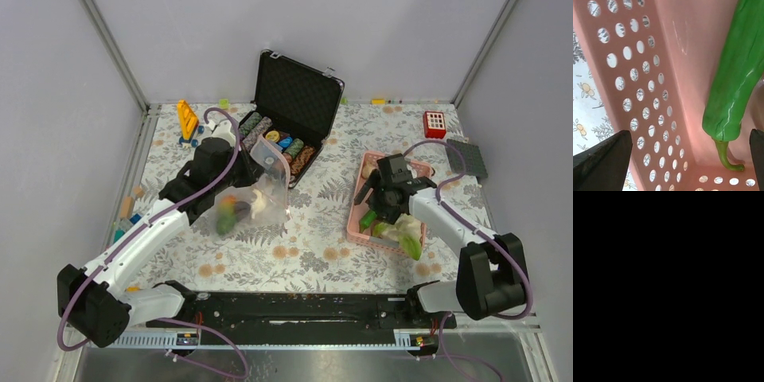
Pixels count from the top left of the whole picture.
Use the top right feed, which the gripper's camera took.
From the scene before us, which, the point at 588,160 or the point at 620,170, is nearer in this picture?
the point at 588,160

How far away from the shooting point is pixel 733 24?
15.7 centimetres

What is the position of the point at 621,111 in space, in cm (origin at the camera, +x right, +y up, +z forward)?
(-2.9, -1.0, 15.3)

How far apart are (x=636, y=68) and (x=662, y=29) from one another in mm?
52

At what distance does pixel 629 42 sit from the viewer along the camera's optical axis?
162mm

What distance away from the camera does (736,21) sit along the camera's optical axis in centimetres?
15.4

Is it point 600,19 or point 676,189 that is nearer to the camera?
point 600,19

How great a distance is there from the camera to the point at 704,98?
211mm

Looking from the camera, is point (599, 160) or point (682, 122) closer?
point (599, 160)

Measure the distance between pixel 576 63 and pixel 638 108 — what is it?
4.92 inches

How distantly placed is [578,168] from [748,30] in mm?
123

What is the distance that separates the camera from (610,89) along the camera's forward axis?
145 millimetres

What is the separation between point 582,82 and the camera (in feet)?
0.88

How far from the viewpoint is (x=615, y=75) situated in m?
0.15

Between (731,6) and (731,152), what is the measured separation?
0.13 metres

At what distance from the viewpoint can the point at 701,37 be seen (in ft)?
0.63

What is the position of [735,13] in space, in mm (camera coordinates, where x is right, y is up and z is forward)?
(44, 53, 155)

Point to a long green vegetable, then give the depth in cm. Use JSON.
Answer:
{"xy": [748, 53], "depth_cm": 15.2}
